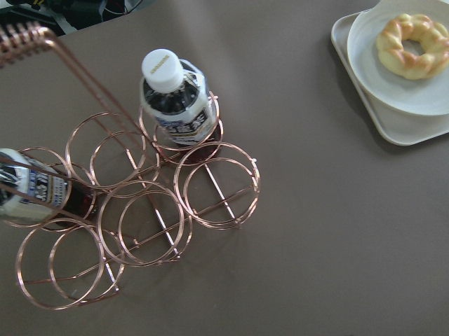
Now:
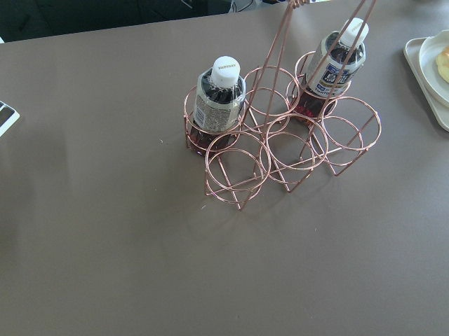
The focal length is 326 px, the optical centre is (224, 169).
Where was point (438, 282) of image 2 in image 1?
out of view
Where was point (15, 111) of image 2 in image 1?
out of view
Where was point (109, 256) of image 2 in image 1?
out of view
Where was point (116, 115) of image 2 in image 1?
out of view
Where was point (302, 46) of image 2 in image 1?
[198, 54]
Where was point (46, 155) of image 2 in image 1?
out of view
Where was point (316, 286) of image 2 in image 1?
out of view
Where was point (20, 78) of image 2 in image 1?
out of view
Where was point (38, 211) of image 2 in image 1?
out of view
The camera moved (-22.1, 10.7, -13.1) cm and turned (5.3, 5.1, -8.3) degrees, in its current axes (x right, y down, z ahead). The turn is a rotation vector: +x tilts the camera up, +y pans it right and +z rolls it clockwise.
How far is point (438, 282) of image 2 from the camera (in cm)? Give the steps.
In image 1: out of view, so can't triangulate
Depth ≈ 50.1 cm
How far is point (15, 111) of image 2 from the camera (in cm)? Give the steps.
In image 1: out of view, so can't triangulate
Depth ≈ 54.7 cm
